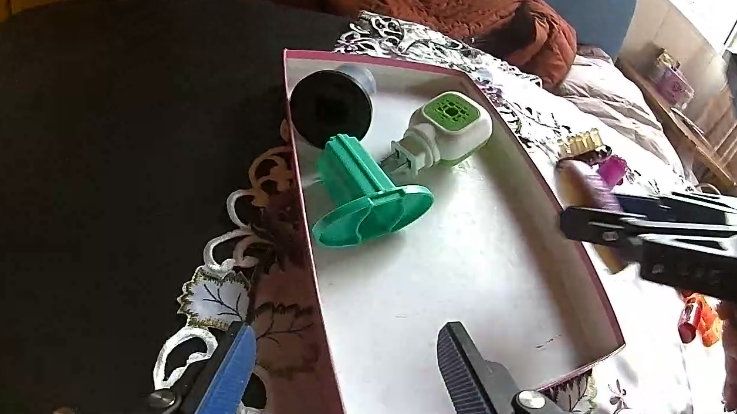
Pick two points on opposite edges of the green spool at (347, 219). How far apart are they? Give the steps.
Actual span ≈ 5.3 cm
Endpoints: (328, 247), (382, 170)
Span in pixels = sqrt((382 - 328)^2 + (247 - 170)^2) = 94 px
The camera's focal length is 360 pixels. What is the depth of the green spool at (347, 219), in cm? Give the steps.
Depth = focal length * actual span / span in pixels = 360 * 5.3 / 94 = 20.3 cm
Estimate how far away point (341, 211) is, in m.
0.184
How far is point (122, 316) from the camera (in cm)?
16.0
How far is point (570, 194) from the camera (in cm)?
18.4
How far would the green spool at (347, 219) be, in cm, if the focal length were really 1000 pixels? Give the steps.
Depth = focal length * actual span / span in pixels = 1000 * 5.3 / 94 = 56.4 cm
